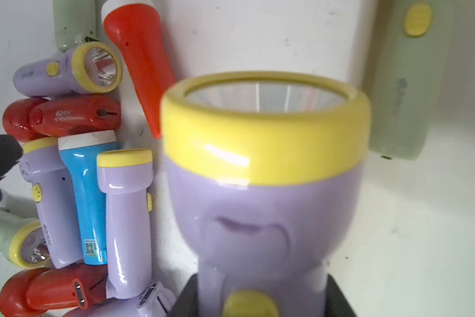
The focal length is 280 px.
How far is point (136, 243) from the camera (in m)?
0.252
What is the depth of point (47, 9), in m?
0.342
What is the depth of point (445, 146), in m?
0.182
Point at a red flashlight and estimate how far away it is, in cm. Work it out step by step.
Position in the image: (33, 118)
Edges: (3, 123), (120, 107)
Size in the image = sqrt((120 - 3)**2 + (123 - 107)**2) = 118 px
Physical size ~ 12.4 cm
Depth = focal length * physical size / size in the image = 280 * 12.4 / 118 = 29.4 cm
